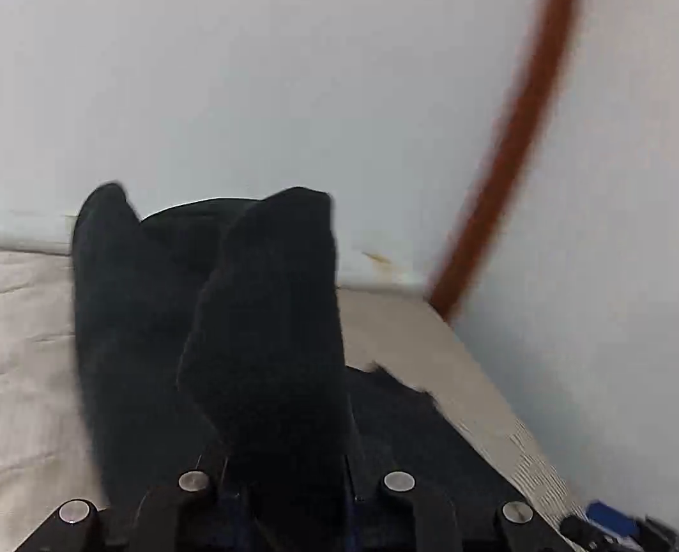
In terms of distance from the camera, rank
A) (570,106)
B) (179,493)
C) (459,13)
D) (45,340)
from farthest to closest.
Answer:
(570,106) → (459,13) → (45,340) → (179,493)

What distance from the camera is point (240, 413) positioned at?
0.086 meters

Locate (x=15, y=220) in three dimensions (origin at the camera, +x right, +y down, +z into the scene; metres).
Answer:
(-0.443, -0.086, 0.406)

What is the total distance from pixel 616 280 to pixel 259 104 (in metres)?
0.635

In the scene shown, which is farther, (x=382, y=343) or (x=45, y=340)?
(x=382, y=343)

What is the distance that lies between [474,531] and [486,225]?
77.8 centimetres

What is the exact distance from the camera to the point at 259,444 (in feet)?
0.279

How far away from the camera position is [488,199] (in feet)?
2.463

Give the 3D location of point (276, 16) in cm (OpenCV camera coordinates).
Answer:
(-7.3, -35.2, 44.6)

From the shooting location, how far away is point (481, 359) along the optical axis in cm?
78.8

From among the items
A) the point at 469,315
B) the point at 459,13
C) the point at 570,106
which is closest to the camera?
the point at 459,13

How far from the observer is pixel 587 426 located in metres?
0.557

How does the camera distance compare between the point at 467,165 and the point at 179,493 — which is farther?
the point at 467,165

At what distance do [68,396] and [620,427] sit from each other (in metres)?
0.765

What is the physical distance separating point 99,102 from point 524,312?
79.4cm

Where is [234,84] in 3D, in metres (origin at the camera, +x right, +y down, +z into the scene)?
(-0.135, -0.261, 0.475)

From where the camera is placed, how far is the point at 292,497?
8.4 centimetres

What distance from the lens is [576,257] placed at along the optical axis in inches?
24.88

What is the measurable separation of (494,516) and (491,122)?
75.3 cm

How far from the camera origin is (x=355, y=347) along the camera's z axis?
566 mm

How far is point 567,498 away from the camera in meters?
0.449

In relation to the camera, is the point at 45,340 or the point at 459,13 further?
the point at 459,13

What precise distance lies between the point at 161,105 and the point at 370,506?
52.1cm
